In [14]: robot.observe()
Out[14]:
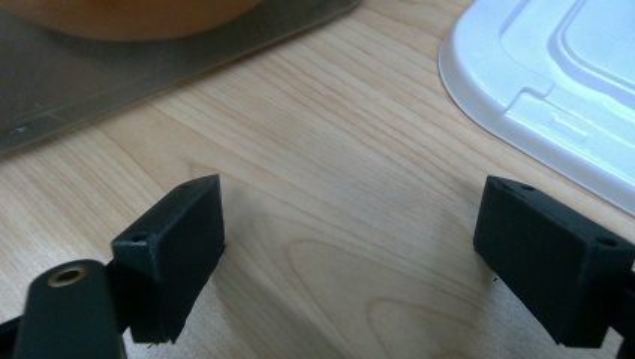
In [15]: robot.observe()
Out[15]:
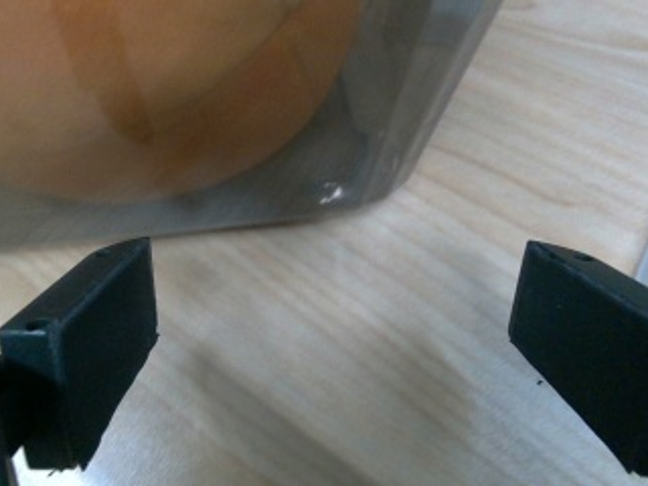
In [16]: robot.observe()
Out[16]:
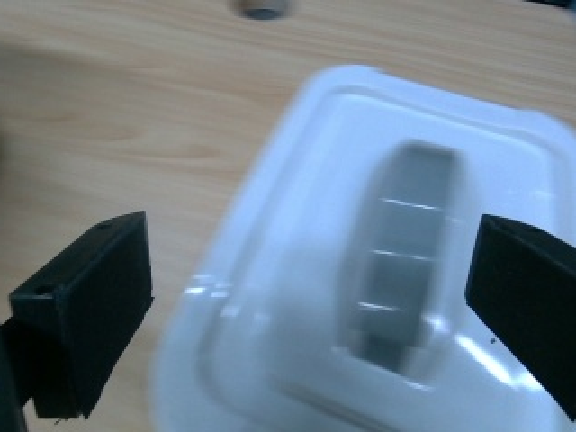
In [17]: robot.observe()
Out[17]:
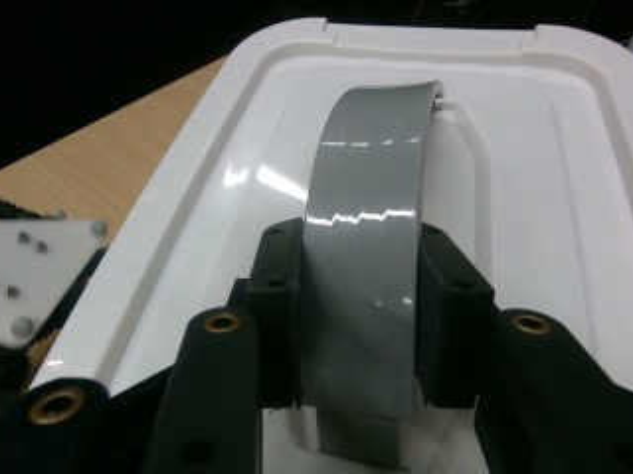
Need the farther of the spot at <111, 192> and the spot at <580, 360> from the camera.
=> the spot at <111, 192>
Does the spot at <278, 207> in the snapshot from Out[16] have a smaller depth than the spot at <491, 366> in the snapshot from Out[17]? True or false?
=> false
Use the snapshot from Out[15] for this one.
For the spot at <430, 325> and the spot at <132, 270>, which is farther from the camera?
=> the spot at <430, 325>
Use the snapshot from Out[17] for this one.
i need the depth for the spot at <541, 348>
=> 6.5cm
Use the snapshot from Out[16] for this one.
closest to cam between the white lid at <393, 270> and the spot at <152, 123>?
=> the white lid at <393, 270>
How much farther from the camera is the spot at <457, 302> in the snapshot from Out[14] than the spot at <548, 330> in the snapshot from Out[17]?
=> 2.3cm
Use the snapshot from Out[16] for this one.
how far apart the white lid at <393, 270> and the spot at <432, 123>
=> 13.5cm
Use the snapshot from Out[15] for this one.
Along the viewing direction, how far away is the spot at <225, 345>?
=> 11.6cm
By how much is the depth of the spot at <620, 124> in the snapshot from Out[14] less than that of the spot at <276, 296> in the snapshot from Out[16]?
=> 6.8cm
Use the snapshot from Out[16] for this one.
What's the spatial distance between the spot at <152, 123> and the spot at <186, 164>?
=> 4.1cm
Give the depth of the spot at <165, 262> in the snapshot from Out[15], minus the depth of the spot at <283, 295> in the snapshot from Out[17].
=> 5.3cm
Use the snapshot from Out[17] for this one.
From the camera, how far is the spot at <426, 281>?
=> 8.5cm
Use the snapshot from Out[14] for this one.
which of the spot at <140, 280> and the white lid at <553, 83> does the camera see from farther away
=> the white lid at <553, 83>
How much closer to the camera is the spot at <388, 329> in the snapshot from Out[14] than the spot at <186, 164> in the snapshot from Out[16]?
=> 12.6cm
